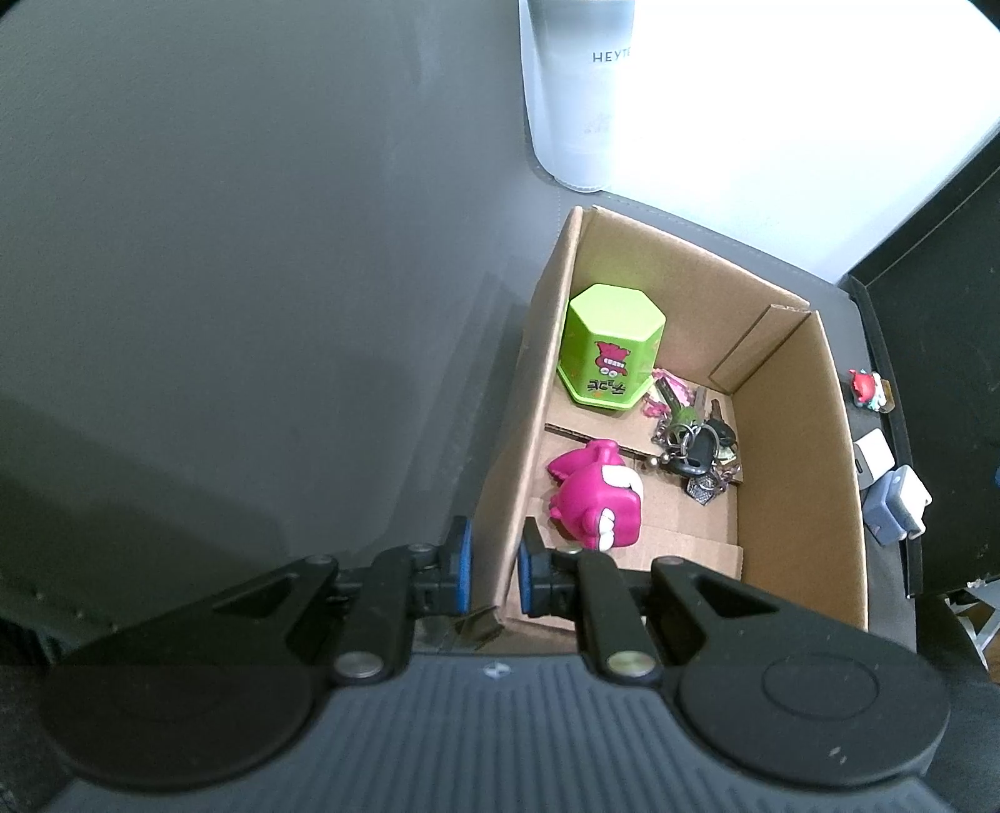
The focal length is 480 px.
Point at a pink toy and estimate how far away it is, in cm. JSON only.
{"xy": [594, 498], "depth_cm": 20.4}
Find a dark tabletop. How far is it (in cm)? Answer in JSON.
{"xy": [250, 251], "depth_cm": 10.0}
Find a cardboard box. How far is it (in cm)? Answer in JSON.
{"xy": [788, 451], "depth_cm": 22.5}
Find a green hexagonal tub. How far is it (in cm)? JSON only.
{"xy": [610, 348], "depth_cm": 23.4}
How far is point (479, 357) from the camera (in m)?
0.273
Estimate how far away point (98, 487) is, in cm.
6.8
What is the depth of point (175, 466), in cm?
9.0
